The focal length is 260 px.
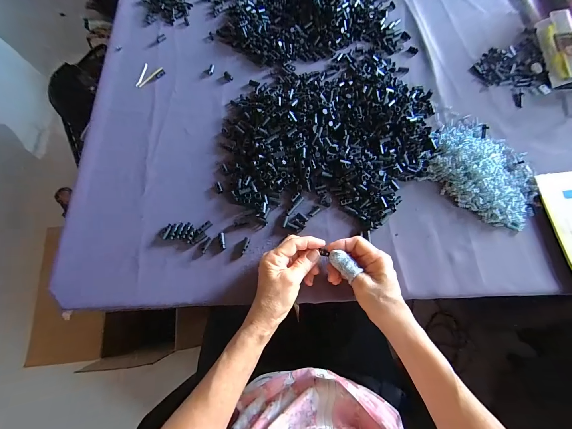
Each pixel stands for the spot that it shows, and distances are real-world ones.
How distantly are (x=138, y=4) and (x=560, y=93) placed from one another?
0.85 metres

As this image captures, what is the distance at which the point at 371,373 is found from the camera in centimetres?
47.9

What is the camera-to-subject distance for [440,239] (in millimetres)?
382

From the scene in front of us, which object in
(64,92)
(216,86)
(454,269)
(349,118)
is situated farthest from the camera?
(64,92)

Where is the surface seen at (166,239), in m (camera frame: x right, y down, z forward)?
(-0.177, 0.037, 0.385)

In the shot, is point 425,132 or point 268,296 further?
point 425,132

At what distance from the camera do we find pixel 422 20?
0.51 metres

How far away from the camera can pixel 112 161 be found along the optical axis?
0.43m

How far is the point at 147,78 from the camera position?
492 mm

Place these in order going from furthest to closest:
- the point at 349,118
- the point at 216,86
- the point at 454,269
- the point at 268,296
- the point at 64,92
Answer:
the point at 64,92
the point at 216,86
the point at 349,118
the point at 454,269
the point at 268,296

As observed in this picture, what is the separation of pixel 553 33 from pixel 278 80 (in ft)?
1.71

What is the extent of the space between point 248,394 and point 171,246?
0.24 m

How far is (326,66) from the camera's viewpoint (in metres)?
0.48

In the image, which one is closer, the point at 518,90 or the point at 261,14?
the point at 518,90

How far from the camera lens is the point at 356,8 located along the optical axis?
50.0 cm

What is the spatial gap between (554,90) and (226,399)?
716mm

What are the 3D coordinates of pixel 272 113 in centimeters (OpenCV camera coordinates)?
(-2.2, -16.5, 42.0)

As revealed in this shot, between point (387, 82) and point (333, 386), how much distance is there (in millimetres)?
469

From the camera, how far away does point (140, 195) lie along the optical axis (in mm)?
414

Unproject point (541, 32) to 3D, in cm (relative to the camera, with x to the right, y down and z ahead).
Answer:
(49.1, -34.8, 49.0)

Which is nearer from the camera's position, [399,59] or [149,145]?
[149,145]

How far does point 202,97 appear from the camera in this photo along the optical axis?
0.47 meters

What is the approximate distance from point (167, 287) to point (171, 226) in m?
0.09
